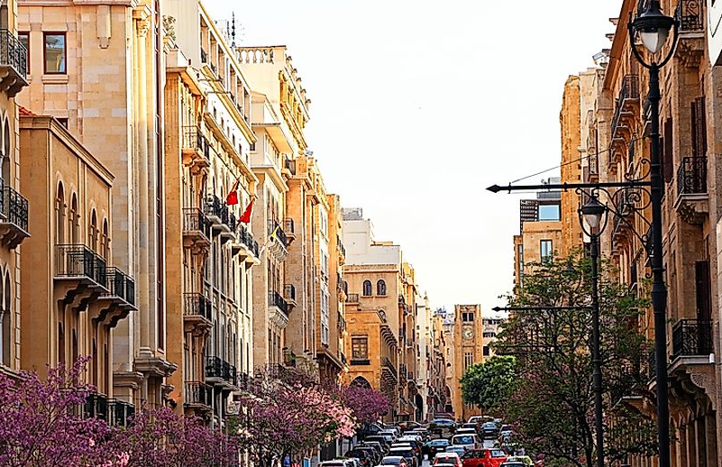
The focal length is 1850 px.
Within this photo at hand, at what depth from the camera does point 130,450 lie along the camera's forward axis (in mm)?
47680

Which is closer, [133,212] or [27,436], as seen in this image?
[27,436]

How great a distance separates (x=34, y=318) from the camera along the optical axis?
162 ft

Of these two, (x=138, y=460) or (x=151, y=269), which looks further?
(x=151, y=269)

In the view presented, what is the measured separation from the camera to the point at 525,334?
5473 cm

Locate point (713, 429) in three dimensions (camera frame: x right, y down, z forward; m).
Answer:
(8.78, 4.88, 46.21)

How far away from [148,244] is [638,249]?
57.9 ft

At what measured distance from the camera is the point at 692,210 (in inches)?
1808

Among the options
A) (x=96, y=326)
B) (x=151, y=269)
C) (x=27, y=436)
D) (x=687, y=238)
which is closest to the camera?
(x=27, y=436)

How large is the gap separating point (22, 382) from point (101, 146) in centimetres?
2379

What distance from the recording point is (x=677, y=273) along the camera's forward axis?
49.1 m

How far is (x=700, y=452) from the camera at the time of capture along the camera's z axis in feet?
159

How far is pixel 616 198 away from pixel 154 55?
61.2ft

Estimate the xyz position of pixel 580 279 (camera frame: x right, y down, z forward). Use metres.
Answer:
(6.59, 1.37, 55.79)

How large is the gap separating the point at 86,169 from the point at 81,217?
5.49 ft

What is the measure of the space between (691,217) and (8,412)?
60.6 feet

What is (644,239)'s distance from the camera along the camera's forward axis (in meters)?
55.3

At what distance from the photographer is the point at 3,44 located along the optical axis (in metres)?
44.7

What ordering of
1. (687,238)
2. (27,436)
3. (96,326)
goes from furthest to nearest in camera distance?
1. (96,326)
2. (687,238)
3. (27,436)

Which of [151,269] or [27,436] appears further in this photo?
[151,269]

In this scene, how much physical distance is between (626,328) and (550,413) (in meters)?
3.49

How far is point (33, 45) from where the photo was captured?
6417 centimetres

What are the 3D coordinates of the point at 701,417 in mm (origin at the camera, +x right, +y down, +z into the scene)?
(8767, 4743, 47743)
